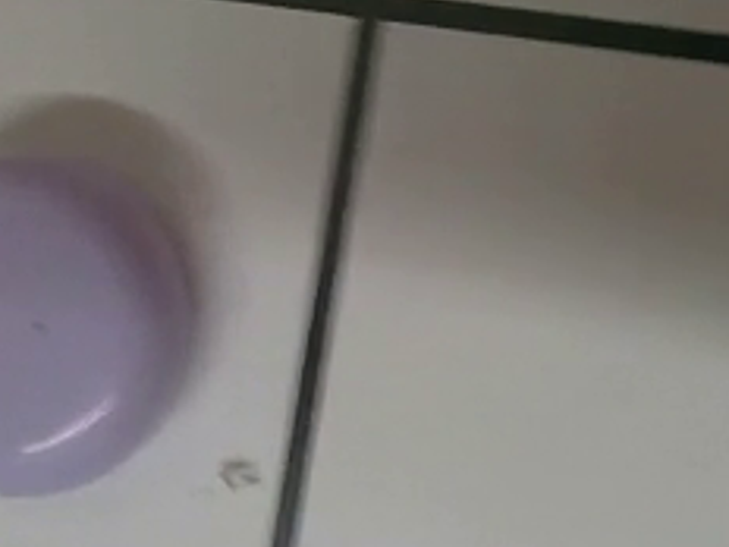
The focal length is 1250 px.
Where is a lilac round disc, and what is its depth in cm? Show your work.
Location: (29, 306)
Edge pixels: (29, 161), (29, 491)
Apparent size = 491 - 161 = 330 px
Physical size ≈ 4.7 cm
Depth = focal length * physical size / apparent size = 1250 * 4.7 / 330 = 17.8 cm
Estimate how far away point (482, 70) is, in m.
0.170
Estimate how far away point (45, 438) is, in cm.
17.3
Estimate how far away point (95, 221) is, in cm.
17.6
